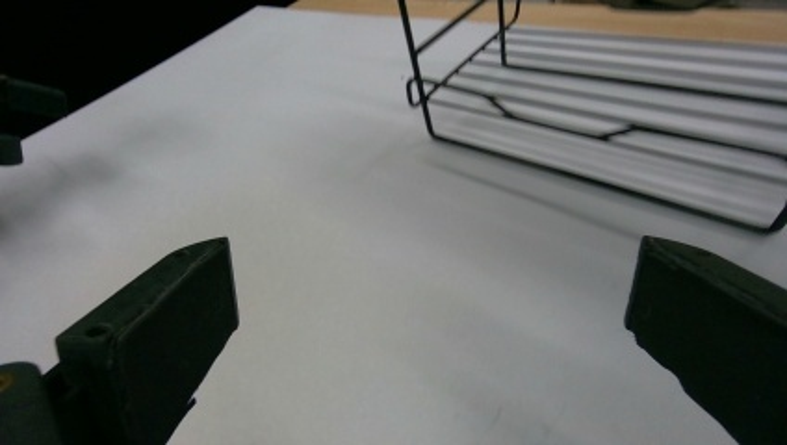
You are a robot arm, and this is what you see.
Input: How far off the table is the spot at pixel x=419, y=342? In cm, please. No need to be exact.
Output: 0 centimetres
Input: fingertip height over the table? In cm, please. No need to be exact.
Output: 9 centimetres
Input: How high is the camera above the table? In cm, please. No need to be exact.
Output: 18 centimetres
